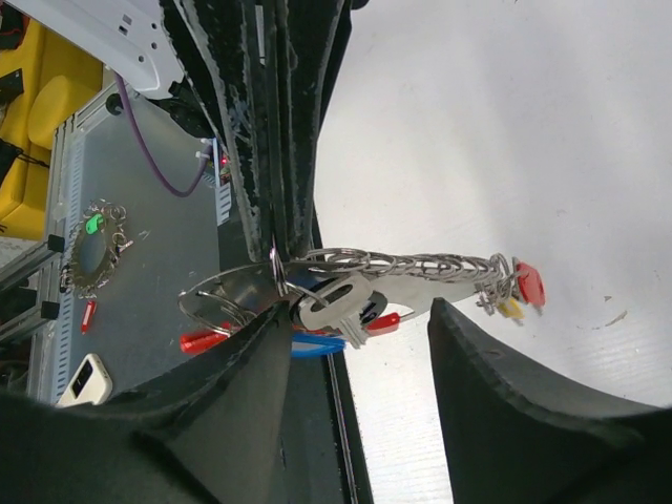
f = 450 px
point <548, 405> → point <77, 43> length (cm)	51.3
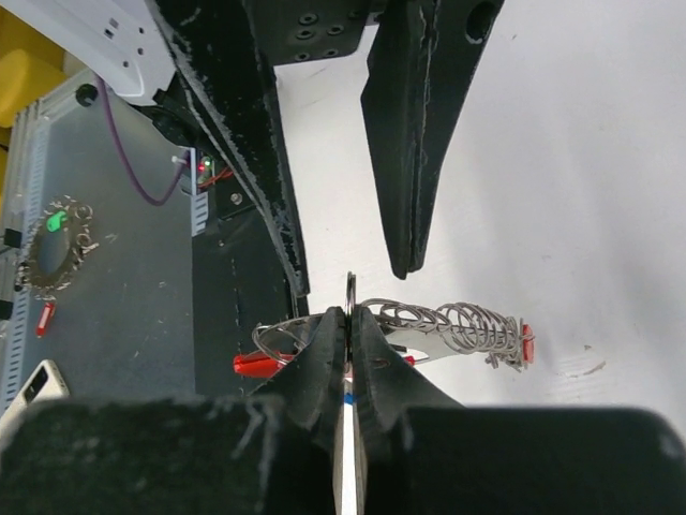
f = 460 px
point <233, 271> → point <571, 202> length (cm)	35.8
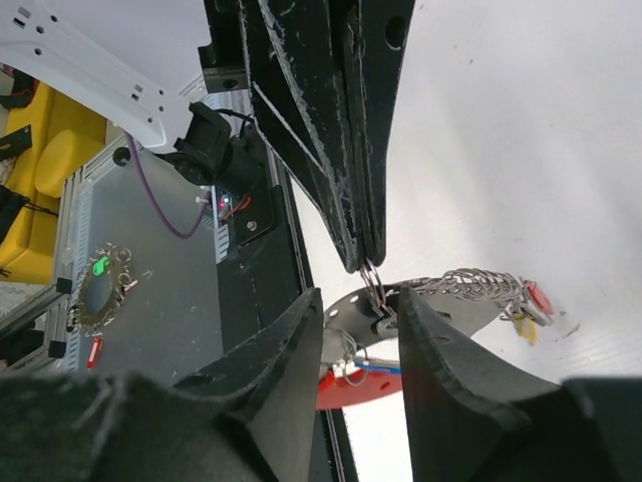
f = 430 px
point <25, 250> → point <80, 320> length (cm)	179.9
